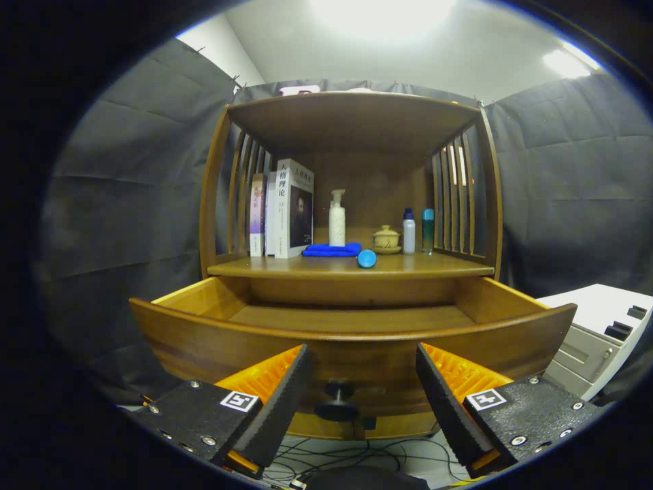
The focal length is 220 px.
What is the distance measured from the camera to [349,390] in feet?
0.485

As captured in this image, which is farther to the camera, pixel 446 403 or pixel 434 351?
pixel 434 351

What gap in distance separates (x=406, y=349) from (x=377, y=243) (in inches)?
17.18

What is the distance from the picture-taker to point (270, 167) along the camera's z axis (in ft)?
2.172

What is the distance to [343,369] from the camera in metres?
0.150

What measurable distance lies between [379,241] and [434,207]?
0.265m

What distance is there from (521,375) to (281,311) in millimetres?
441

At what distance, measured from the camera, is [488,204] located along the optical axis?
327 mm

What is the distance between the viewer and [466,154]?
1.295ft

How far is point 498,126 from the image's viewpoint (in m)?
0.892

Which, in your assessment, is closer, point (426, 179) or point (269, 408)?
point (269, 408)

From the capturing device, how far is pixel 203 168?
923 millimetres

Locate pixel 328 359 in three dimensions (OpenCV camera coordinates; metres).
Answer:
(-0.002, 0.100, 0.150)

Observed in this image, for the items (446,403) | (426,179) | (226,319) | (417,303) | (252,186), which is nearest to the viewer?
(446,403)

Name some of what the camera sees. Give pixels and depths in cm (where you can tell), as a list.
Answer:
- small lidded pot (386, 239): 54.8 cm
- dark round knob (338, 402)
- folded blue cloth (331, 250): 53.6 cm
- white pump bottle (337, 218): 58.3 cm
- small blue ball (366, 259): 37.1 cm
- wooden cabinet (214, 204): 37.8 cm

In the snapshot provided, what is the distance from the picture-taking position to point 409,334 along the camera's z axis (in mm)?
142

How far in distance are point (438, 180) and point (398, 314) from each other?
0.494 meters

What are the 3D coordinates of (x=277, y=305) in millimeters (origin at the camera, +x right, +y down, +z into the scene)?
(-116, 154, 483)
